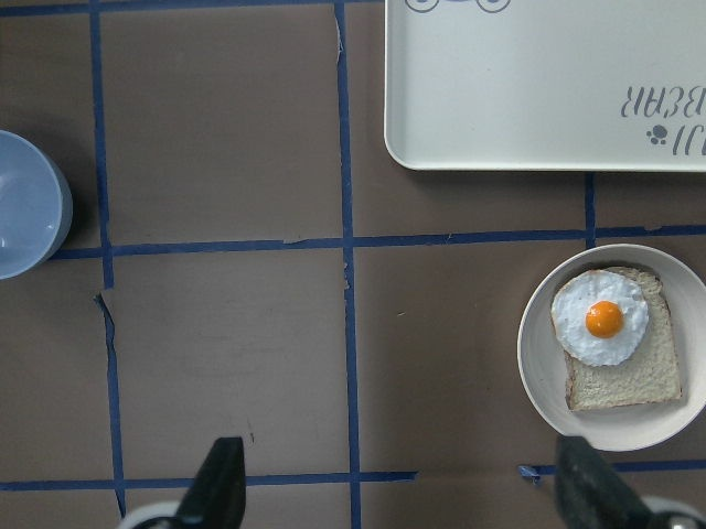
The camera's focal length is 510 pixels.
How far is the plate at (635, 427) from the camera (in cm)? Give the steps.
Real span ≈ 20.1 cm
Opposite edges: (611, 245), (611, 450)
Apparent span = 450 − 245 = 205 px
Distance = focal length × real span / apparent span = 510 × 20.1 / 205 = 50.0 cm
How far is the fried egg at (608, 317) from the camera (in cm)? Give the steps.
Real span ≈ 9.1 cm
Opposite edges: (552, 317), (648, 317)
Apparent span = 648 − 552 = 96 px
Distance = focal length × real span / apparent span = 510 × 9.1 / 96 = 48.3 cm
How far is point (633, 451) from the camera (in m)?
0.52
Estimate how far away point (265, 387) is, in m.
0.52
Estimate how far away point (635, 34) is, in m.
0.50
